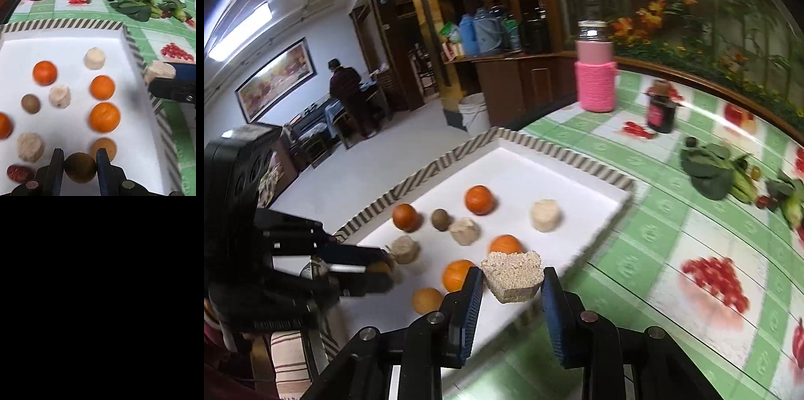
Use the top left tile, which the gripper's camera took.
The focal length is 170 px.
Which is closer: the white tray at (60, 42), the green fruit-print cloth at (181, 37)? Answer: The white tray is closer to the camera.
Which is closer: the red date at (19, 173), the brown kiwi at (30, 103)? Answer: The red date is closer to the camera.
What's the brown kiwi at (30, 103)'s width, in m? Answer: Close to 0.021 metres.
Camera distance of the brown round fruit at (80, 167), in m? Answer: The depth is 0.113 metres.
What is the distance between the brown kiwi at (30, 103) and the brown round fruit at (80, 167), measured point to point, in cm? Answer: Roughly 9.8 centimetres.
